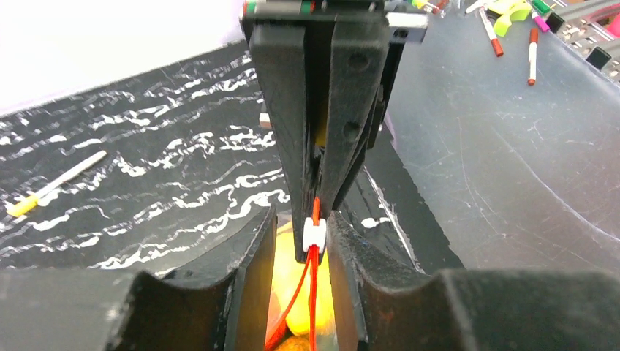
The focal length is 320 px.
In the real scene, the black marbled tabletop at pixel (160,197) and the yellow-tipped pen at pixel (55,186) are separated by 7.5 inches, point to point.
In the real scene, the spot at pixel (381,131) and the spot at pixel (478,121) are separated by 6.1 inches, point to point.
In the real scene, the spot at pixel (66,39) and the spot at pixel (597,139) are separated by 35.8 inches, point to point.
